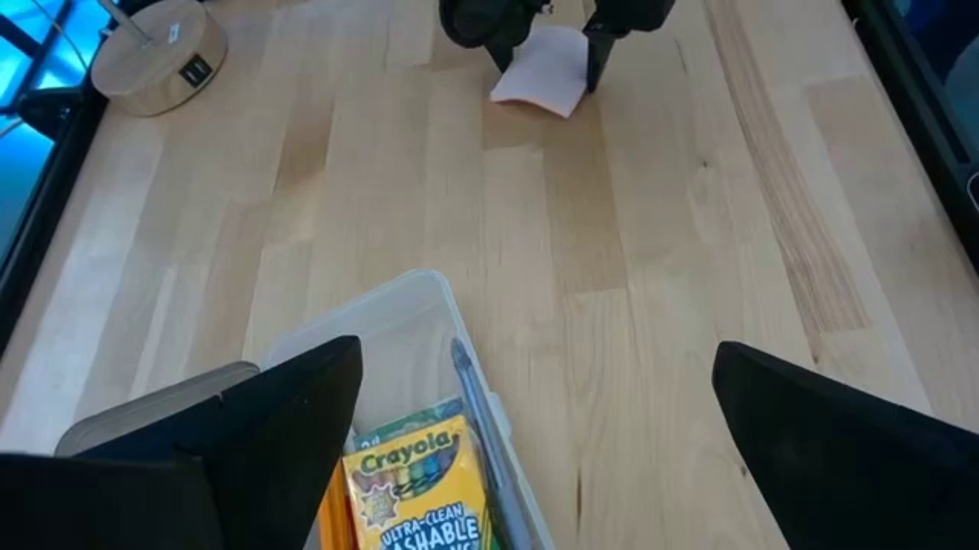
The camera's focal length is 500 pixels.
Find the gripper displacement, left-right and up-down in the camera view, that aligns it with the slim pen @ (476, 401).
Answer: 2.1 centimeters to the left, then 11.7 centimeters down
How much approach distance remains between the fingertips and the slim pen @ (476, 401)?
Answer: ~16.3 centimeters
Where is the crayon box @ (413, 489) vertically relative to where my hand is pointing, in the wrist camera image?
Answer: 13.9 centimeters down
How far across, left or right, is the crayon box @ (413, 489) from the jaws?
Answer: 5.3 centimeters to the left
Project the fingertip-to-crayon box @ (413, 489) vector onto the approach axis: how long is it?
Answer: ~11.2 centimeters
